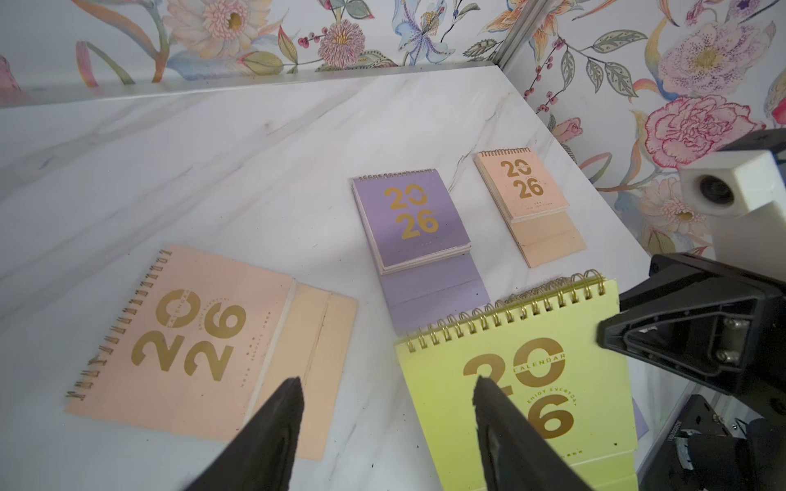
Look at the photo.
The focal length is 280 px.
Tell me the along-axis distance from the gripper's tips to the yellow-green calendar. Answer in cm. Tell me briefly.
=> 6.9 centimetres in the pointing direction.
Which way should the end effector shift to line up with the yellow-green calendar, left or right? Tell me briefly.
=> From what I can see, right.
